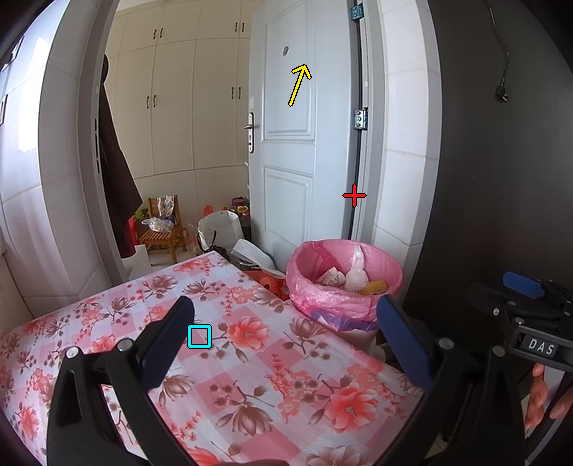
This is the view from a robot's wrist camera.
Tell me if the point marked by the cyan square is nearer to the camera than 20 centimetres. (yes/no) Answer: no
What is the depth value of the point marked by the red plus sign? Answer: About 89.7 centimetres from the camera.
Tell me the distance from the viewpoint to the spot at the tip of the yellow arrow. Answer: Roughly 84.6 centimetres from the viewpoint.
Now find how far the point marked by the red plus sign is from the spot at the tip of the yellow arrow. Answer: The distance is about 69.4 centimetres.
